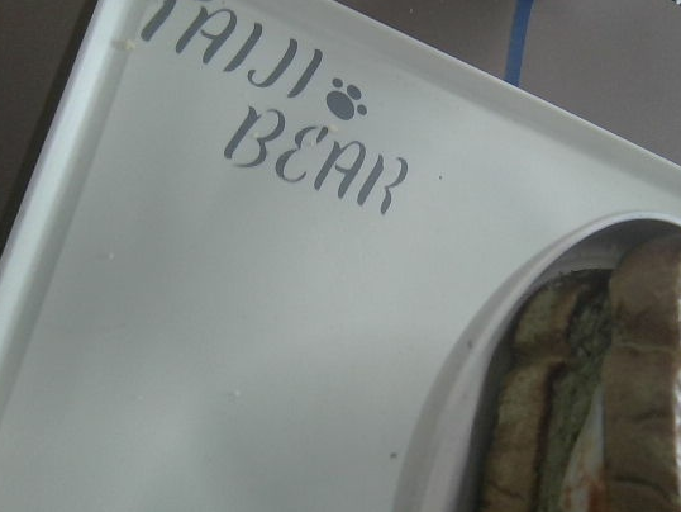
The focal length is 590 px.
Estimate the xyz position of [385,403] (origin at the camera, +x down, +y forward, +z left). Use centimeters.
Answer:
(6.1, 24.4, -1.9)

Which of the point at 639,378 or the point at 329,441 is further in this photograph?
the point at 329,441

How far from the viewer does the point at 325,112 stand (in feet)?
0.868

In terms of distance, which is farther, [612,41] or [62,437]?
[612,41]

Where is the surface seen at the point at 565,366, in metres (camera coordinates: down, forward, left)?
(0.029, 0.153, -0.059)

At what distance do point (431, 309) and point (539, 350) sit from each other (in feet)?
0.341

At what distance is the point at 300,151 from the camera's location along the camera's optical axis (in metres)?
0.255

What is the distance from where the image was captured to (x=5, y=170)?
209 millimetres

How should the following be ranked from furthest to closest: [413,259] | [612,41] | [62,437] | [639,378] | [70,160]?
[612,41] > [413,259] > [70,160] > [62,437] > [639,378]

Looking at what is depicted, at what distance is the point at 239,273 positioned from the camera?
0.764 feet

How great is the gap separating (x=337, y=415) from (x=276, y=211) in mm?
87

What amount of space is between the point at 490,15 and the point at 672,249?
216mm

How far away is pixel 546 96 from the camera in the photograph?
12.76 inches

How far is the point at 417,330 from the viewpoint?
0.257 meters

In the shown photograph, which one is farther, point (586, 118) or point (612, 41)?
point (612, 41)

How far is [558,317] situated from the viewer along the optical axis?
158 millimetres

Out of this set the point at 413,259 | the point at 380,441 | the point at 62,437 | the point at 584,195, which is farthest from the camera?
the point at 584,195

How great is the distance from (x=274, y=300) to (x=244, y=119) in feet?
0.254

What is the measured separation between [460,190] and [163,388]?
0.161 meters

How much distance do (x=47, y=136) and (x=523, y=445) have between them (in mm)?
192

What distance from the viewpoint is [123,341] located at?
0.691ft

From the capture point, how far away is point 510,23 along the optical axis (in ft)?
1.068

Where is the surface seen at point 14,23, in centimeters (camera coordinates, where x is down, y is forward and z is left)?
(-8.6, 22.1, 12.1)
